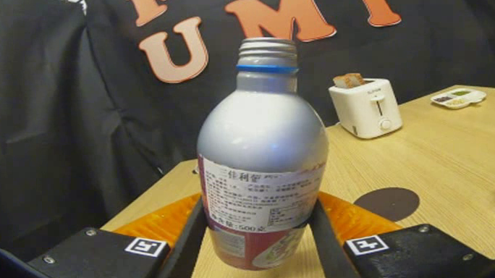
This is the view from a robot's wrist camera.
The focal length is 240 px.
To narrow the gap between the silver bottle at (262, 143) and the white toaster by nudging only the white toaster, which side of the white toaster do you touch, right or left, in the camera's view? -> right
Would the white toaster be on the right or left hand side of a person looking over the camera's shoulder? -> right
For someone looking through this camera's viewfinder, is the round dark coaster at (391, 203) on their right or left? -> right
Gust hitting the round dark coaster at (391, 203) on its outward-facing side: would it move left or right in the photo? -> left
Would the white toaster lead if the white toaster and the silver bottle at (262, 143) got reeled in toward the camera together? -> no
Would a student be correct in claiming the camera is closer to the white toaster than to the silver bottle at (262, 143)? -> no
